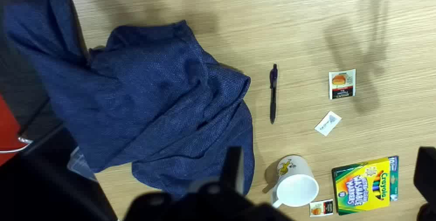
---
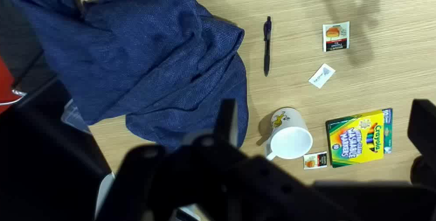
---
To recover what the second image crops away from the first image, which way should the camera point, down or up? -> up
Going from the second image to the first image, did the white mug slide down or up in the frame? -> down
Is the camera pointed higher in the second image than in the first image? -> no
